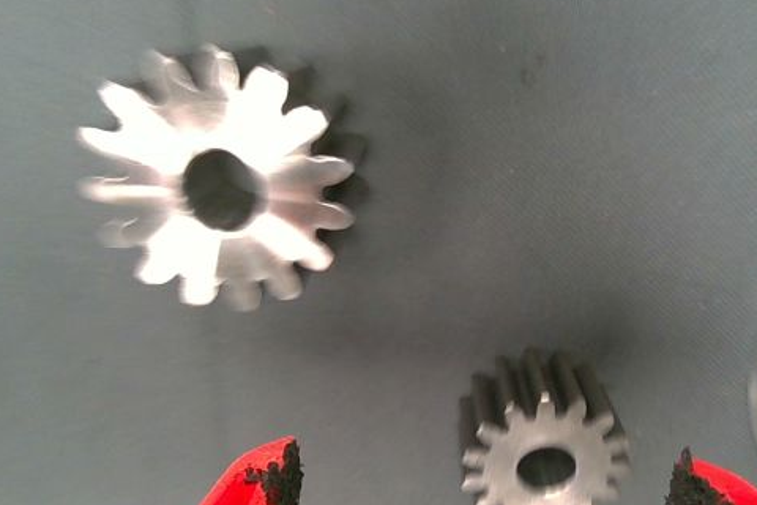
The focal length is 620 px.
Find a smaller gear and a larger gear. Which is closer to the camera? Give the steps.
Smaller gear: pixel (546, 444), depth ≈ 15.5 cm
Larger gear: pixel (223, 175), depth ≈ 12.0 cm
Compare the depths: 12.0 < 15.5
Closer: larger gear
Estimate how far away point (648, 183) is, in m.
0.149
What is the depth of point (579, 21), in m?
0.133
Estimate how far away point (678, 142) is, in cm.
14.5
